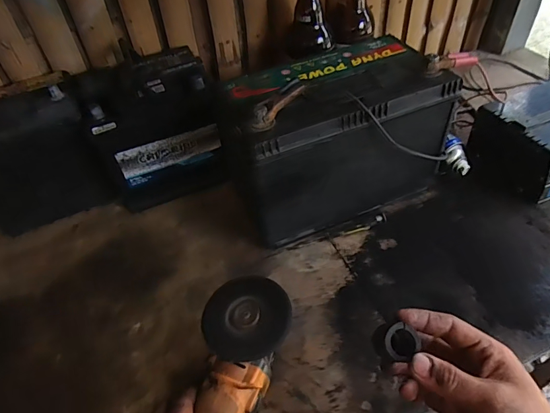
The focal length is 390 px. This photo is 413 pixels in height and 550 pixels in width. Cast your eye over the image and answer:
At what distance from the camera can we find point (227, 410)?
0.393 metres

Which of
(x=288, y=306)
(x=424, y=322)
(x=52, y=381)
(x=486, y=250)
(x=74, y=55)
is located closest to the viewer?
(x=424, y=322)

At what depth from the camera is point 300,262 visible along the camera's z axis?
58.6 cm

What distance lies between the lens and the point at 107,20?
0.647 m

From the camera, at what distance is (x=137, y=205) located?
682 millimetres

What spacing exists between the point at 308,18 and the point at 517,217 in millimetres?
479

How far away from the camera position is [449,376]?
28.4cm

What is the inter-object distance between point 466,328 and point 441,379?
0.058 metres

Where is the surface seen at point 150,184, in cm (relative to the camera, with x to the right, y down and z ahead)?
(-21.2, -3.7, 67.0)

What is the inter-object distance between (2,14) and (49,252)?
369 mm

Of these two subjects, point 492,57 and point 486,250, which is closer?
point 486,250

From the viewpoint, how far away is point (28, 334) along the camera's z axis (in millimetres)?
545

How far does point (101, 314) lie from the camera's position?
0.560 m

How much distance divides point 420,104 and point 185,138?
35.6 centimetres

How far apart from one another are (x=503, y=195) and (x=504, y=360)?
41.6 cm

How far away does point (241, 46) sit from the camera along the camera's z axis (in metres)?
0.761

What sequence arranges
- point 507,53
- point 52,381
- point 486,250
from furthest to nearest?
point 507,53 > point 486,250 > point 52,381

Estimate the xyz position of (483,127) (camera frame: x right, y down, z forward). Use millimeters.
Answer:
(364, -137, 686)

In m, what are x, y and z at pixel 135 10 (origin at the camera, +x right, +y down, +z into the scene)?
(-0.233, -0.328, 0.654)

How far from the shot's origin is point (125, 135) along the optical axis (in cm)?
59.5

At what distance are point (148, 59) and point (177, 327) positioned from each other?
1.440ft

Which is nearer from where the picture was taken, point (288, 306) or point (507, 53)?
point (288, 306)

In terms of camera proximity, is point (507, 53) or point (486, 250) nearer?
point (486, 250)
